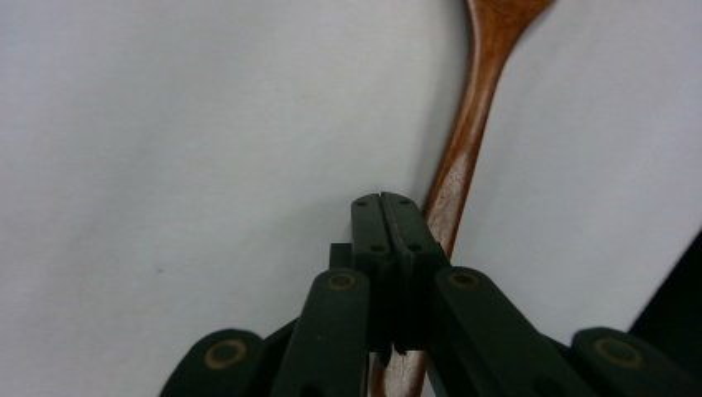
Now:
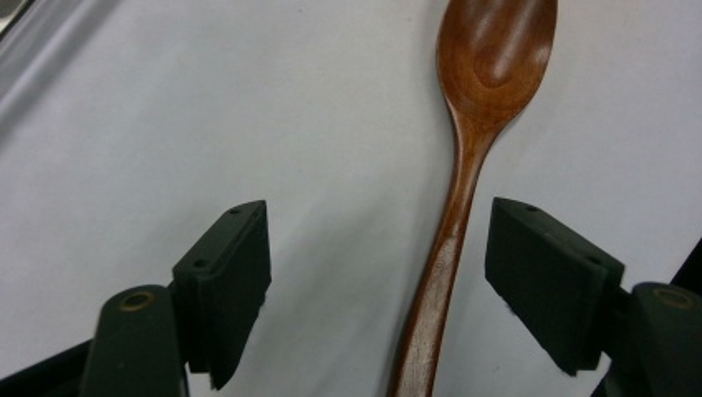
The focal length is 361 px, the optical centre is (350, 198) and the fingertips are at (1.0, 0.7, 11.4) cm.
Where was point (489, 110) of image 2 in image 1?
[514, 0]
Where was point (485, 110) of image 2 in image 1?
[510, 0]
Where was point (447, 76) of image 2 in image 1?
out of view
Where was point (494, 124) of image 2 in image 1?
[519, 17]
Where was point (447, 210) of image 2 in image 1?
[457, 125]
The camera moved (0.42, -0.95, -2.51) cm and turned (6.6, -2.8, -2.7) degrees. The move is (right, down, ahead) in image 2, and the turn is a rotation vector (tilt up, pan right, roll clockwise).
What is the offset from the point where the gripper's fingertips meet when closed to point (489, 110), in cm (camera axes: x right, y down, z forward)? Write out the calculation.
Same point in image 1: (514, 0)
Lens distortion: small
Without the rotation = (514, 0) rotated by (-6.6, 2.8, 2.7) degrees = (534, 55)
Shift in y = 55 − 110 = -55 px
Pixels from centre = 55 − 198 = -143 px
Depth = (focal length × move down − pixels from centre × move ahead) ÷ shift = (361 × (-0.95) − (-143) × (-2.51)) ÷ (-55) = (-342.95 − 358.93) ÷ (-55) = -701.88 ÷ (-55) = 12.8 cm
Right of the camera = (x − centre x) × depth ÷ focal length = (489 − 350) × 12.8 ÷ 361 = 4.9 cm
Down from the camera = (y − centre y) × depth ÷ focal length = (110 − 198) × 12.8 ÷ 361 = -3.1 cm
Offset = (right, down, depth) − fingertips = (4.9, -3.1, 12.8) − (1.0, 0.7, 11.4) = (3.9, -3.8, 1.4) cm
Between the fingers? no
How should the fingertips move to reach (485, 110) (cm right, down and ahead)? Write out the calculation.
Same point in image 1: (510, 0)
Lens distortion: small
Without the rotation = (510, 0) rotated by (-6.6, 2.8, 2.7) degrees = (530, 55)
Shift in y = 55 − 110 = -55 px
Pixels from centre = 55 − 198 = -143 px
Depth = (focal length × move down − pixels from centre × move ahead) ÷ shift = (361 × (-0.95) − (-143) × (-2.51)) ÷ (-55) = (-342.95 − 358.93) ÷ (-55) = -701.88 ÷ (-55) = 12.8 cm
Right of the camera = (x − centre x) × depth ÷ focal length = (485 − 350) × 12.8 ÷ 361 = 4.8 cm
Down from the camera = (y − centre y) × depth ÷ focal length = (110 − 198) × 12.8 ÷ 361 = -3.1 cm
Offset = (right, down, depth) − fingertips = (4.8, -3.1, 12.8) − (1.0, 0.7, 11.4) = (3.8, -3.8, 1.4) cm
Between the fingers? no
